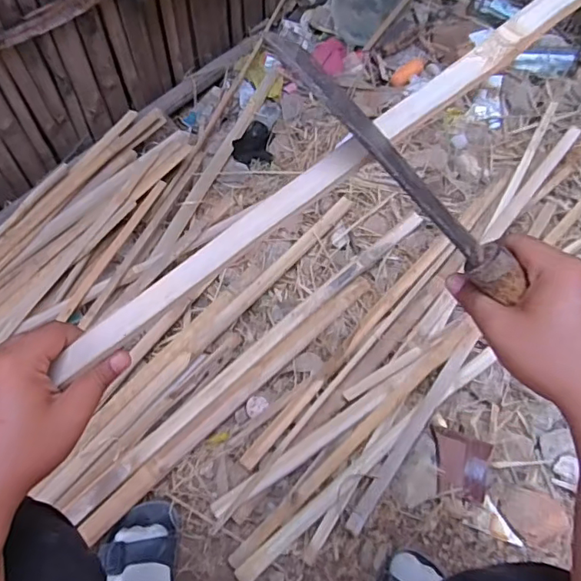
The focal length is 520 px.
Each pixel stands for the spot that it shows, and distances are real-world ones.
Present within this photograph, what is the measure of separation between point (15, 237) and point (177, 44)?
23.53 inches

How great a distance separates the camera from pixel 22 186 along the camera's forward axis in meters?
0.960

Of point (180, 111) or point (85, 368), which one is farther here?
point (180, 111)

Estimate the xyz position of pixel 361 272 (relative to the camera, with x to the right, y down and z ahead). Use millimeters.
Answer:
(122, -36, 962)

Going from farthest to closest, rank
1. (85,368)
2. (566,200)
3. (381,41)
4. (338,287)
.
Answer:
1. (381,41)
2. (566,200)
3. (338,287)
4. (85,368)

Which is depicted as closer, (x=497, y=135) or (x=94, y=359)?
(x=94, y=359)

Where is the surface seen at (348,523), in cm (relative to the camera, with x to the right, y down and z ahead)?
(7.3, 31.3, 75.8)

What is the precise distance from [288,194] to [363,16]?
1.218m

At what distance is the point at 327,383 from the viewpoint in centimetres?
84.9

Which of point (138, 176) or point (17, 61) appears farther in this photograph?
point (138, 176)

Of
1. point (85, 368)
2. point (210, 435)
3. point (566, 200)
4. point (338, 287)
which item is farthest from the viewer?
point (566, 200)

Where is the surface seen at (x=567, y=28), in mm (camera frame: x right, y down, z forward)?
(670, -646, 1324)

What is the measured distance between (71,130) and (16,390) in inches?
32.61

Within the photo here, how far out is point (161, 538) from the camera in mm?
738

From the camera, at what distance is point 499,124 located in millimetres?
1171

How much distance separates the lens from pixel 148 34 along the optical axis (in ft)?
3.435

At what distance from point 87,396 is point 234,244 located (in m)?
0.149

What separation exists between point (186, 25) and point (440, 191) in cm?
67.5

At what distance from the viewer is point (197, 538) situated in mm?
775

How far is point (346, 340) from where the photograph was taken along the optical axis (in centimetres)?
89.1

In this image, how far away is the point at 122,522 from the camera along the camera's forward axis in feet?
2.488

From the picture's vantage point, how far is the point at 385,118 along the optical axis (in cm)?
38.5

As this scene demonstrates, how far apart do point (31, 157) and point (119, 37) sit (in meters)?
0.302
